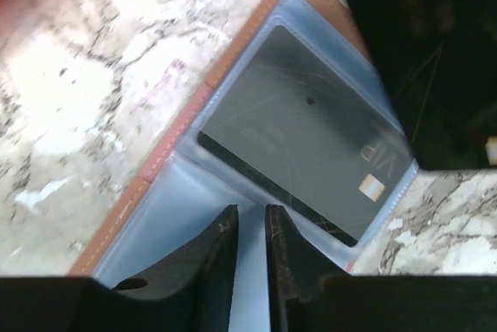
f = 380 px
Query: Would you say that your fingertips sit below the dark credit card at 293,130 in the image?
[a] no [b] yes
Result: b
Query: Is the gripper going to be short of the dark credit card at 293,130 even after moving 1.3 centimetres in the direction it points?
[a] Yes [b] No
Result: a
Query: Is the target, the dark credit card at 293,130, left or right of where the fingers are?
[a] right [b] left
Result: a
